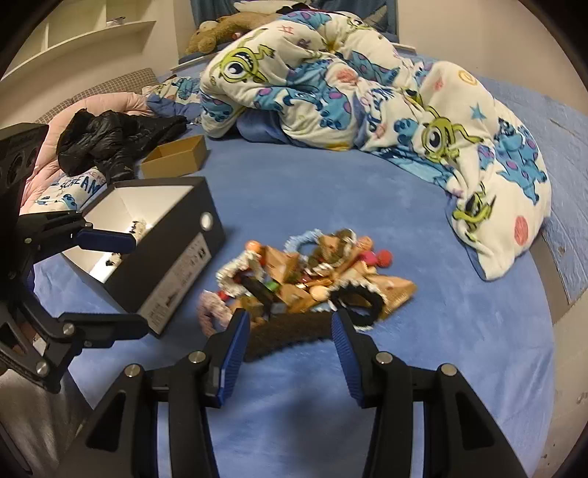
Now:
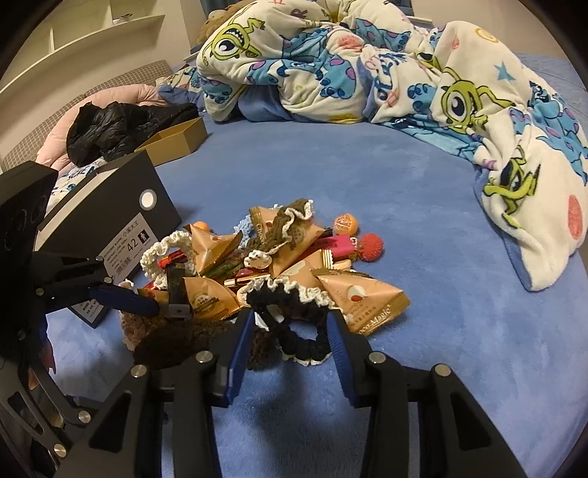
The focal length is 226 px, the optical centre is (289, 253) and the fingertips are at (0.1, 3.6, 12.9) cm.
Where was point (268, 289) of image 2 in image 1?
[352, 286]
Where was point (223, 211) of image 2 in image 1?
[266, 230]
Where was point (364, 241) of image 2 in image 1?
[381, 255]
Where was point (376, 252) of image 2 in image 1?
[388, 261]
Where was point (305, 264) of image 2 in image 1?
[356, 271]
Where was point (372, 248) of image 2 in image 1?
[386, 258]
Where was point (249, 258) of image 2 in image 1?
[320, 269]
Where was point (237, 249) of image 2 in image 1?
[298, 262]
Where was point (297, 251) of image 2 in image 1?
[347, 263]
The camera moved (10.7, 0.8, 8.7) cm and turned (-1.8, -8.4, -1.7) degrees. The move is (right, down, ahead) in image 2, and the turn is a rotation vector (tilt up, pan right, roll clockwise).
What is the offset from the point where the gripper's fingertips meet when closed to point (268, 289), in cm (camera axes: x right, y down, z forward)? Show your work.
Match in image 1: (352, 286)
Lens distortion: small
Corrected for the turn = (352, 286) rotated by (1.8, 8.4, 1.7) degrees = (388, 283)
Parallax in x = 388 − 268 = 120 px
Pixels from centre = 388 − 289 = 99 px
Depth = (focal length × move right − pixels from centre × move ahead) ÷ parallax = (226 × 10.7 − 99 × 8.7) ÷ 120 = (2418.2 − 861.3) ÷ 120 = 1556.9 ÷ 120 = 13.0 cm
Right of the camera = (x − centre x) × depth ÷ focal length = (268 − 289) × 13.0 ÷ 226 = -1.2 cm
Down from the camera = (y − centre y) × depth ÷ focal length = (289 − 253) × 13.0 ÷ 226 = 2.1 cm
Offset = (right, down, depth) − fingertips = (-1.2, 2.1, 13.0) − (0.1, 3.6, 12.9) = (-1.3, -1.5, 0.1) cm
If I closed now, would that point be between the fingertips? maybe
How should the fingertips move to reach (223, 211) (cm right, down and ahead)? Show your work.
Match in image 1: (266, 230)
Lens distortion: small
Corrected for the turn = (266, 230) rotated by (1.8, 8.4, 1.7) degrees = (300, 223)
Parallax in x = 300 − 223 = 77 px
Pixels from centre = 300 − 289 = 11 px
Depth = (focal length × move right − pixels from centre × move ahead) ÷ parallax = (226 × 10.7 − 11 × 8.7) ÷ 77 = (2418.2 − 95.7) ÷ 77 = 2322.5 ÷ 77 = 30.2 cm
Right of the camera ≈ -9.2 cm
Down from the camera ≈ -5.8 cm
Offset = (right, down, depth) − fingertips = (-9.2, -5.8, 30.2) − (0.1, 3.6, 12.9) = (-9.3, -9.4, 17.3) cm
If I closed now, would that point be between the fingertips? no
